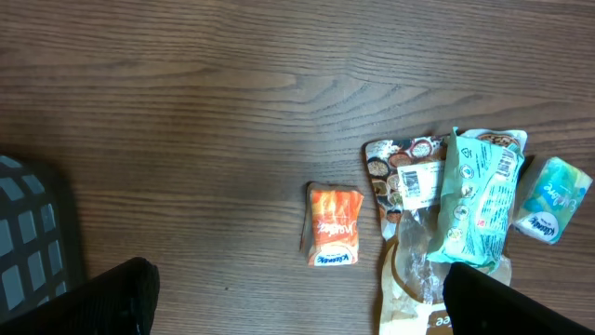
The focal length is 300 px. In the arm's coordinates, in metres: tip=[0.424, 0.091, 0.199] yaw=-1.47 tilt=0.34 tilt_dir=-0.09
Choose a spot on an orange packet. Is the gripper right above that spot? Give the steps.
Orange packet: pixel (335, 226)
Going straight down, the gripper lands at: (284, 177)
Error right in the picture ≈ 0.046 m
Error up in the picture ≈ -0.041 m
Picture right, in the arm's axes = (cos(yaw), sin(yaw)) = (cos(-1.47), sin(-1.47)) = (0.101, -0.995)
Picture up, in the arm's axes = (-sin(yaw), cos(yaw)) = (0.995, 0.101)
Move = error right × picture right + error up × picture up = 0.046 × (0.101, -0.995) + (-0.041) × (0.995, 0.101) = (-0.036, -0.050) m
Goal = tip + move = (0.424, 0.091) + (-0.036, -0.050) = (0.388, 0.041) m
Distance to move = √((-0.036)² + (-0.050)²) = 0.062 m
Lined up (within 0.02 m)? 0.062 ≥ 0.02, so no
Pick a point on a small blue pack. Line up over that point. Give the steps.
Small blue pack: pixel (553, 199)
Going straight down, the gripper lands at: (284, 177)
Error right in the picture ≈ 0.251 m
Error up in the picture ≈ -0.017 m
Picture right, in the arm's axes = (cos(yaw), sin(yaw)) = (cos(-1.47), sin(-1.47)) = (0.101, -0.995)
Picture up, in the arm's axes = (-sin(yaw), cos(yaw)) = (0.995, 0.101)
Move = error right × picture right + error up × picture up = 0.251 × (0.101, -0.995) + (-0.017) × (0.995, 0.101) = (0.008, -0.251) m
Goal = tip + move = (0.424, 0.091) + (0.008, -0.251) = (0.432, -0.160) m
Distance to move = √(0.008² + (-0.251)²) = 0.251 m
Lined up to begin with (within 0.02 m)? 0.251 ≥ 0.02, so no
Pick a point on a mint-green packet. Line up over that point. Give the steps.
Mint-green packet: pixel (476, 199)
Going straight down, the gripper lands at: (284, 177)
Error right in the picture ≈ 0.164 m
Error up in the picture ≈ -0.013 m
Picture right, in the arm's axes = (cos(yaw), sin(yaw)) = (cos(-1.47), sin(-1.47)) = (0.101, -0.995)
Picture up, in the arm's axes = (-sin(yaw), cos(yaw)) = (0.995, 0.101)
Move = error right × picture right + error up × picture up = 0.164 × (0.101, -0.995) + (-0.013) × (0.995, 0.101) = (0.004, -0.164) m
Goal = tip + move = (0.424, 0.091) + (0.004, -0.164) = (0.428, -0.073) m
Distance to move = √(0.004² + (-0.164)²) = 0.164 m
Lined up to begin with (within 0.02 m)? 0.164 ≥ 0.02, so no
